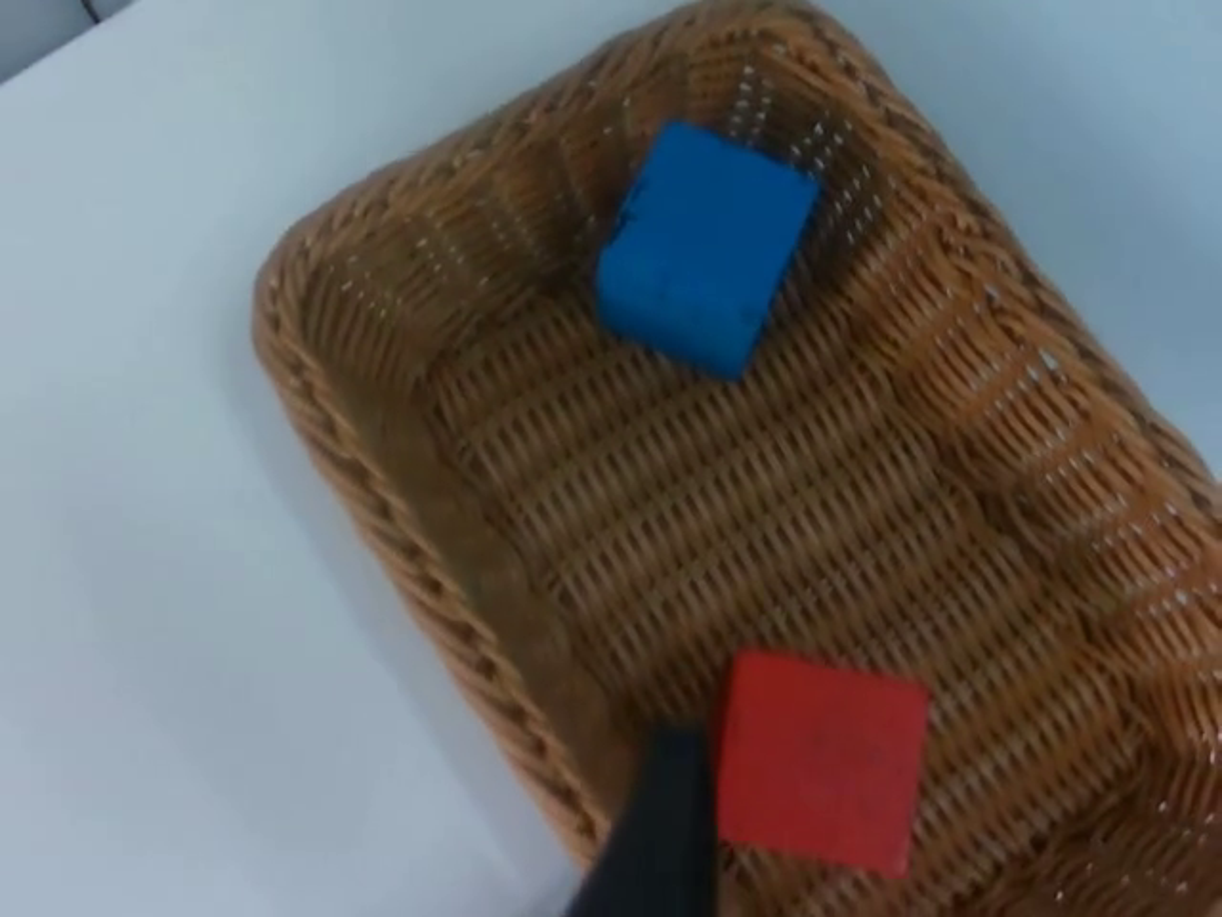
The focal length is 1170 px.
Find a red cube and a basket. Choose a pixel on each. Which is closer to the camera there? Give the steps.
Red cube: pixel (821, 744), depth ≈ 30.0 cm
Basket: pixel (936, 491), depth ≈ 37.1 cm
Depths: 30.0 < 37.1
Answer: red cube
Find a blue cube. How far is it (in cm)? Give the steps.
Pixel: (697, 253)
Edge pixels: (656, 349), (743, 147)
Apparent span = √((743 − 656)² + (349 − 147)²) = 220 px
True span ≈ 6.7 cm
Distance from the camera = focal length × true span ÷ apparent span = 1170 × 6.7 ÷ 220 = 35.6 cm
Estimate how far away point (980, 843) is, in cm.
34.5
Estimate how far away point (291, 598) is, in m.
0.364
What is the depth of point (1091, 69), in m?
0.422
